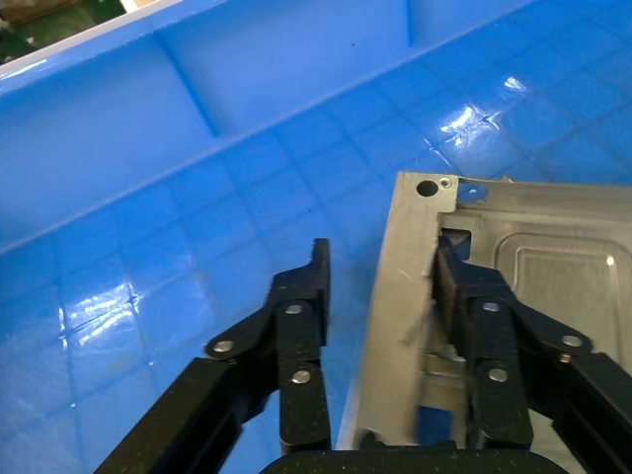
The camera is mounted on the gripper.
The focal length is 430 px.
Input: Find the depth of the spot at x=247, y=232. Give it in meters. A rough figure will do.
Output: Approx. 0.28 meters.
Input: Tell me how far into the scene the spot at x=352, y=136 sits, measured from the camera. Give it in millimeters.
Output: Approx. 306 millimeters.
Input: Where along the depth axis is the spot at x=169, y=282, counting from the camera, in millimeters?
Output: Approx. 271 millimeters.
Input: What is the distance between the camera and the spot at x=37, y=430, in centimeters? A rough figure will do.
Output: Approx. 24 centimeters.
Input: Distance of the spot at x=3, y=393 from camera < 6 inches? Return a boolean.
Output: False
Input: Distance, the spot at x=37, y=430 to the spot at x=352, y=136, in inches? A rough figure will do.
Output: Approx. 10 inches.
